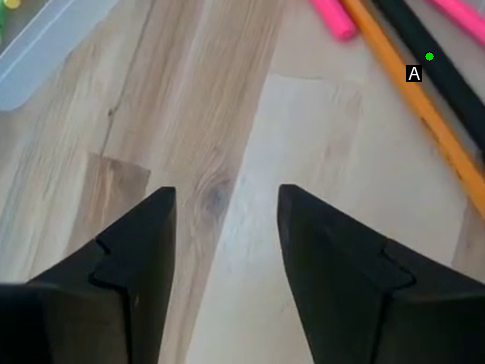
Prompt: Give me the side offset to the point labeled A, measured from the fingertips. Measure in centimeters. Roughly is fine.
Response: 8 to the right

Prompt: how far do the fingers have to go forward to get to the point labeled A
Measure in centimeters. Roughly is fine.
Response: 7

